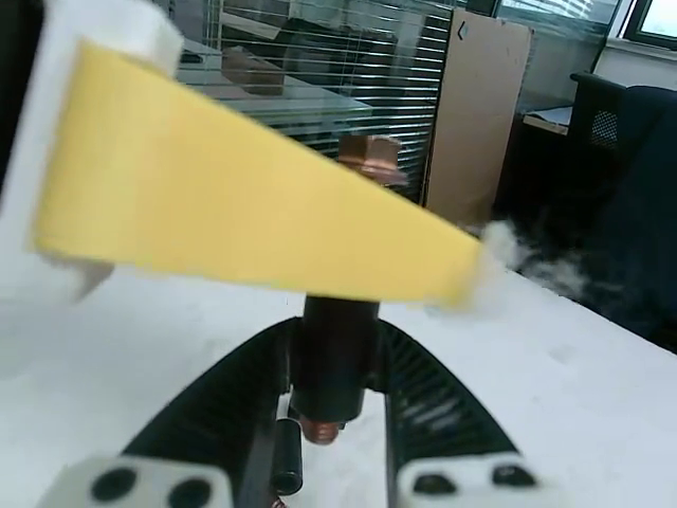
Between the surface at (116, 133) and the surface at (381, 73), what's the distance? around 106.0 centimetres
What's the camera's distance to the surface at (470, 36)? around 104.1 centimetres
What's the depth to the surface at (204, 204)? around 7.1 centimetres
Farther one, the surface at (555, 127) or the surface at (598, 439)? the surface at (555, 127)
